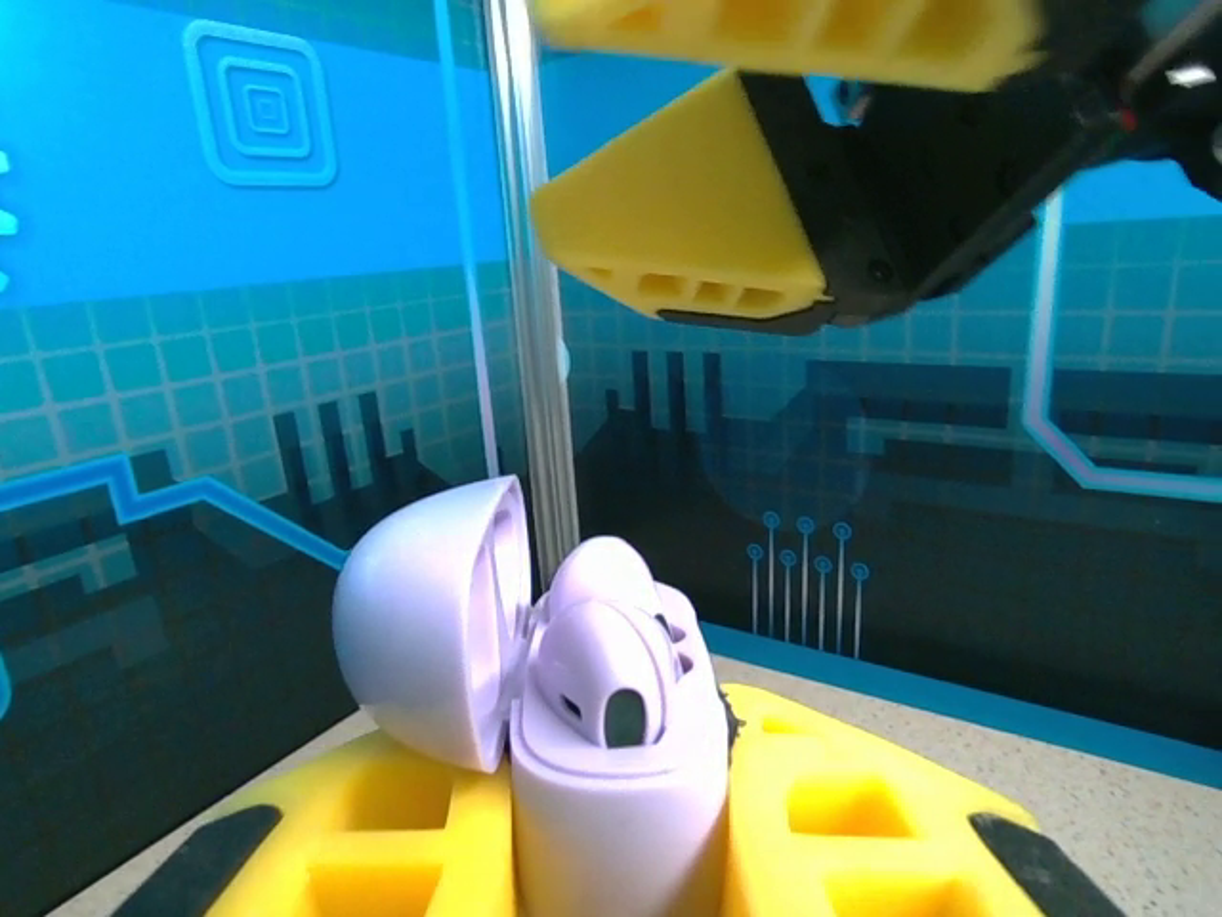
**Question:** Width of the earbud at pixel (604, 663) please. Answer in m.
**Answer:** 0.012 m

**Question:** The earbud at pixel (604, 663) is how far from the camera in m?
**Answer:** 0.064 m

